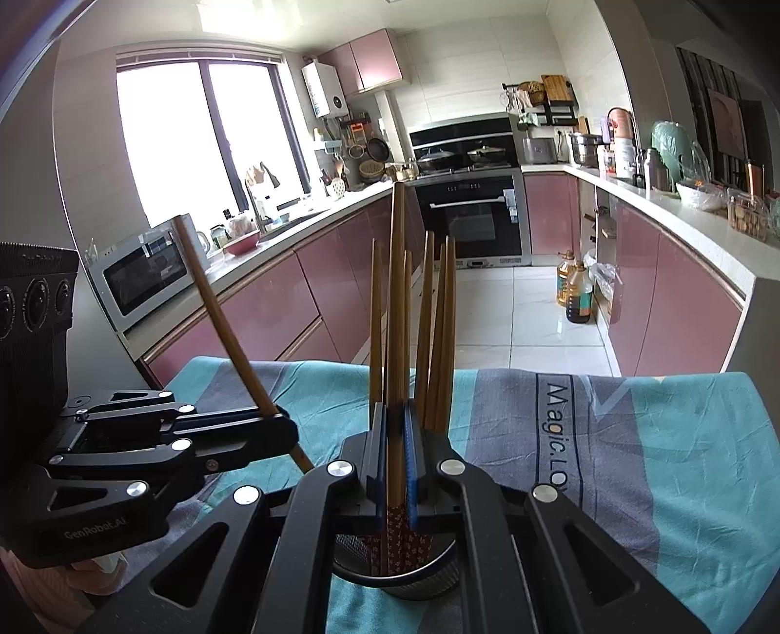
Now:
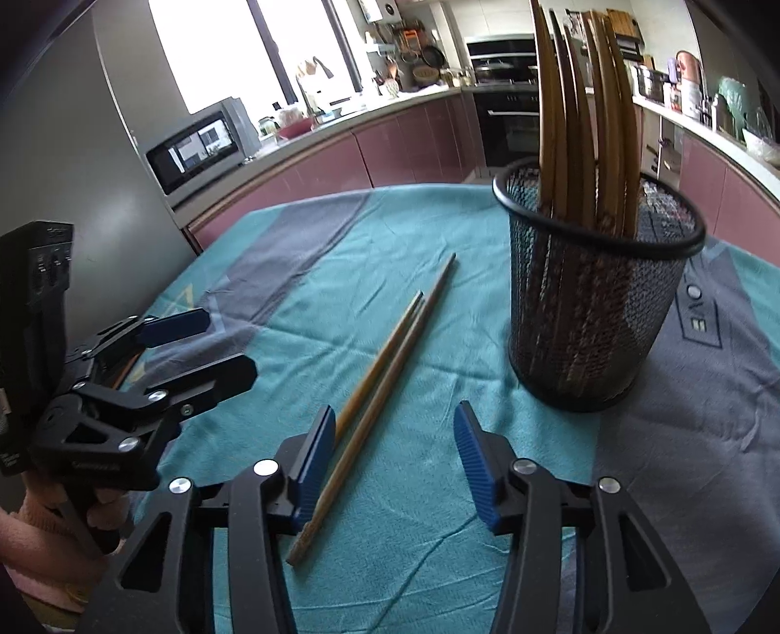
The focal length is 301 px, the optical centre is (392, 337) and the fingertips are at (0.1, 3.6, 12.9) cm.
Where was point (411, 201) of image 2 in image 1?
[317, 383]
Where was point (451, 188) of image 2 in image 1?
[348, 369]
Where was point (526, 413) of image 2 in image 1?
[371, 599]
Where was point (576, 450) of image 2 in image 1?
[406, 626]
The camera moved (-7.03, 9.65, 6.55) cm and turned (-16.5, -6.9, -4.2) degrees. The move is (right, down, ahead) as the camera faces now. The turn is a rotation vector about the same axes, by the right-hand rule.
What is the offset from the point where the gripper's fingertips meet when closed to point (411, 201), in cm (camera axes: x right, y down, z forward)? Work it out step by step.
Same point in image 1: (317, 383)
Lens distortion: too large to triangulate
Depth by eye ≈ 31.0 cm
Right of the camera ≈ 2.1 cm
Down from the camera ≈ -15.2 cm
From the fingertips = (right, down, depth) - fingertips = (2.1, -15.2, 31.0) - (0.1, 3.6, 12.9) = (2.0, -18.8, 18.1) cm
Between the fingers? no
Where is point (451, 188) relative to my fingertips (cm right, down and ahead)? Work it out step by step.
Same point in image 1: (348, 369)
Lens distortion: too large to triangulate
Depth by eye ≈ 29.6 cm
Right of the camera ≈ 6.4 cm
Down from the camera ≈ -16.4 cm
From the fingertips = (right, down, depth) - fingertips = (6.4, -16.4, 29.6) - (0.1, 3.6, 12.9) = (6.3, -20.0, 16.7) cm
Between the fingers? no
